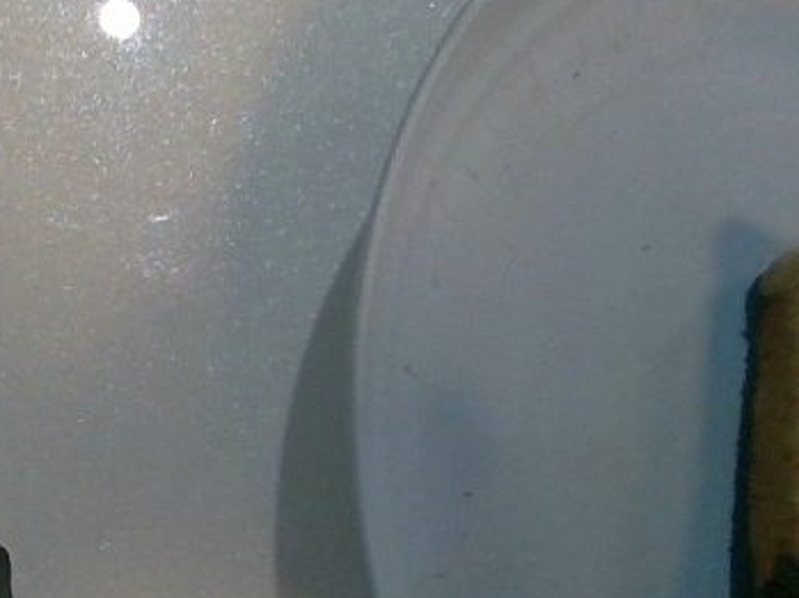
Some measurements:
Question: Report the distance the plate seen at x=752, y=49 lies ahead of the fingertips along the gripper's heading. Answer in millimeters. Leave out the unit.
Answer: 97

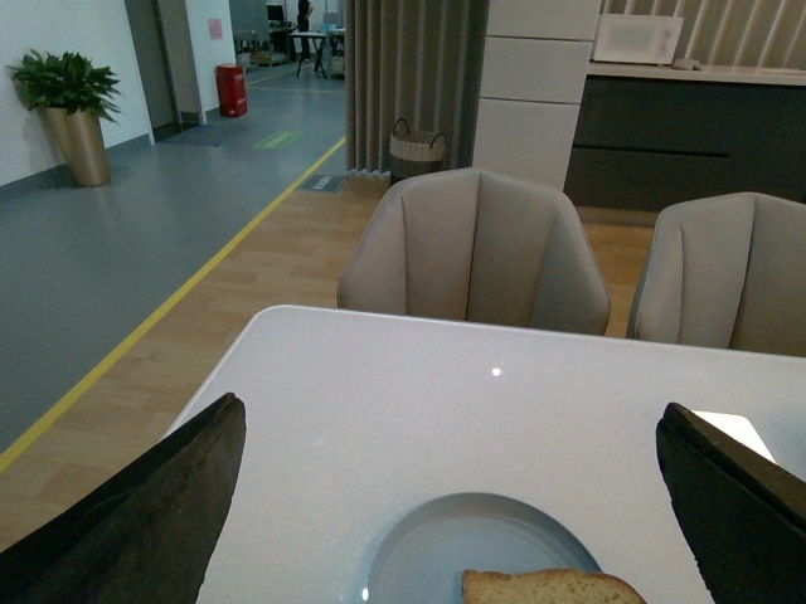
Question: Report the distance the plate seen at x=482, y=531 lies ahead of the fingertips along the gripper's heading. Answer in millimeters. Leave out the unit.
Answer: 223

